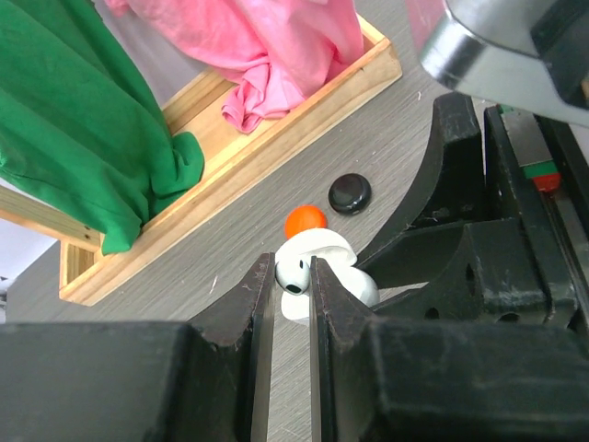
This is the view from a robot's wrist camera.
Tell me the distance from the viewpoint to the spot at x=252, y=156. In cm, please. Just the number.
45.5
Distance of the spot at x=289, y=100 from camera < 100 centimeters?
yes
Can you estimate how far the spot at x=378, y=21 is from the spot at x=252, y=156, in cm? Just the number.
27.6
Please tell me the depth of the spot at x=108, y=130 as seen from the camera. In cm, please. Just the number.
44.6
